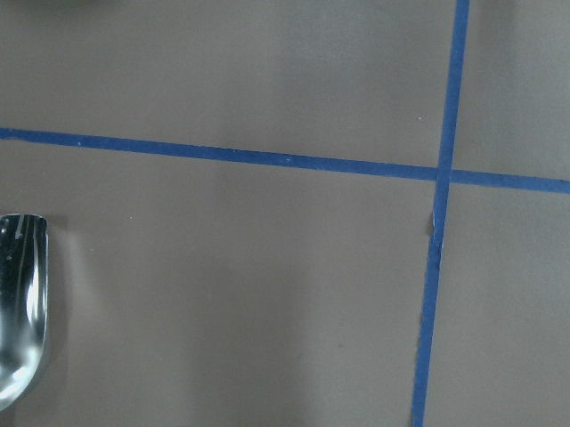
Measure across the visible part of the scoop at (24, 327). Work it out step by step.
Actual size ~ 13.8 cm
Edges: (24, 214), (24, 391)
Apparent size = 391 - 214 = 177 px
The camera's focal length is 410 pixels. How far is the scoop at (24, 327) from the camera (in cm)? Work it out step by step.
Distance = focal length * actual size / apparent size = 410 * 13.8 / 177 = 32.0 cm
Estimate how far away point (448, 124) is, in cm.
31.2
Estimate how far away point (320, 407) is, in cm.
31.7
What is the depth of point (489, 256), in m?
0.309
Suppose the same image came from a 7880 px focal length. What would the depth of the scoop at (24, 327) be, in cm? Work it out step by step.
Distance = focal length * actual size / apparent size = 7880 * 13.8 / 177 = 614.4 cm
